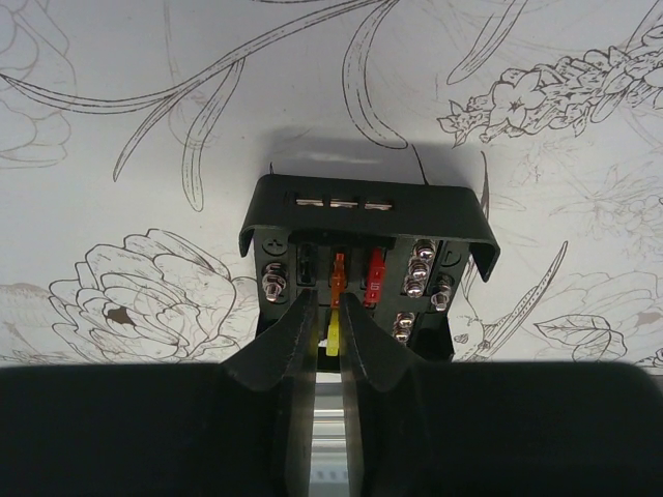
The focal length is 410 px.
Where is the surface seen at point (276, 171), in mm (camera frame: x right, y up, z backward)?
(-22, 30, -156)

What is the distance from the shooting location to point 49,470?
0.096 feet

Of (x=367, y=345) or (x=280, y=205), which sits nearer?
(x=367, y=345)

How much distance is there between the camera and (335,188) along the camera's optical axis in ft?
0.50

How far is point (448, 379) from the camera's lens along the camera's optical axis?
3.4 centimetres

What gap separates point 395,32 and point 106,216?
0.451ft

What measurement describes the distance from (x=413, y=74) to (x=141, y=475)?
13.2cm

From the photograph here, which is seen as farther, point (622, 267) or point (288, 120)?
point (622, 267)

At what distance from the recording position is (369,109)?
0.14 metres

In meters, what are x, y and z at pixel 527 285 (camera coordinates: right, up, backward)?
(0.094, -0.017, -0.194)

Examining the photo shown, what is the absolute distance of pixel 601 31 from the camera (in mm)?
121

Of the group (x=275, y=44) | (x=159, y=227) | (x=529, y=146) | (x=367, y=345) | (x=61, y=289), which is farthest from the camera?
(x=61, y=289)

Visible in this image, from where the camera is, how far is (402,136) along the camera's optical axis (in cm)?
14.5

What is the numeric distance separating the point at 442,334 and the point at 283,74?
12.7 centimetres

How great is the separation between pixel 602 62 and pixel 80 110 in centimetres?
17.5

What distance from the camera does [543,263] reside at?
0.605ft

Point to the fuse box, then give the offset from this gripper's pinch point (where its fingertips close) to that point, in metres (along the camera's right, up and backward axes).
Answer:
(363, 202), offset (0.017, 0.035, 0.004)

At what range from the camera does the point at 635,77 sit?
129 millimetres

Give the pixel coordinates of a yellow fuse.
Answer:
[332, 335]
